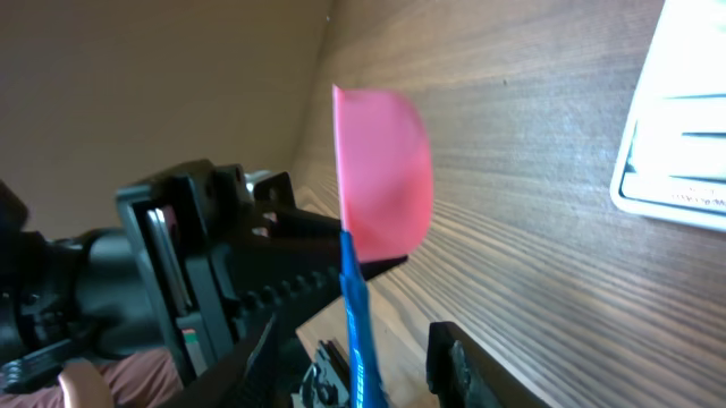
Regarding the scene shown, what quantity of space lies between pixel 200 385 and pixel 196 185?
0.10m

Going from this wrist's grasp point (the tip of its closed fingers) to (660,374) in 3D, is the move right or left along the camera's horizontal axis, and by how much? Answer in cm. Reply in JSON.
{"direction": "right", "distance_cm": 15.8}

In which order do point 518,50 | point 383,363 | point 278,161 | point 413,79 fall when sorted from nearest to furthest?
point 518,50, point 383,363, point 413,79, point 278,161

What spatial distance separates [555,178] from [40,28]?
0.82 meters

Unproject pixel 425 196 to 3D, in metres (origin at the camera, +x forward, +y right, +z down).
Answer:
(0.141, 0.025, -0.003)

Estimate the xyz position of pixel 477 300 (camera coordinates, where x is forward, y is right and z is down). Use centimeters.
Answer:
(30.7, 9.9, 8.2)

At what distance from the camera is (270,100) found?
80.0cm

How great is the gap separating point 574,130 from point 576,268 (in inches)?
3.78

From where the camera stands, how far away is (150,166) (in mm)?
730

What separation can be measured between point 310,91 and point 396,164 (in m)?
0.75

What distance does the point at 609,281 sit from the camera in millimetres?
220

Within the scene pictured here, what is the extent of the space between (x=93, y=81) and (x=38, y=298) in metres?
0.68

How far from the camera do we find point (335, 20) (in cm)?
78.4

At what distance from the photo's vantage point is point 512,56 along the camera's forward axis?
1.060ft

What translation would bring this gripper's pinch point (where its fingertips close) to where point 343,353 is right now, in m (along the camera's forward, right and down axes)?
(0.394, -0.021, 0.165)

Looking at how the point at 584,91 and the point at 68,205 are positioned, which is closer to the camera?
the point at 584,91

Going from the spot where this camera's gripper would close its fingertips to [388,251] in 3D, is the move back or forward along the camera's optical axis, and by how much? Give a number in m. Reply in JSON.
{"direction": "forward", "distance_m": 0.049}

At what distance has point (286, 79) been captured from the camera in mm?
806

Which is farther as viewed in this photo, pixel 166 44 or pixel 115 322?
pixel 166 44

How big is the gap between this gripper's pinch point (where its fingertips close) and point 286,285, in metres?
0.06

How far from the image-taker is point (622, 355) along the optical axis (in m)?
0.21

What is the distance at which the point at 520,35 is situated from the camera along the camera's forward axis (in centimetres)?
31.8

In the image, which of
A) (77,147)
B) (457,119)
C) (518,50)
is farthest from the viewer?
(77,147)

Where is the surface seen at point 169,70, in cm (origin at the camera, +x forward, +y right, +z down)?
(71.0, -36.9, -25.8)

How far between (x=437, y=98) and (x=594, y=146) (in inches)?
7.74

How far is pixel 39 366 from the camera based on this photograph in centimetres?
14.9

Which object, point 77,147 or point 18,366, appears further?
point 77,147
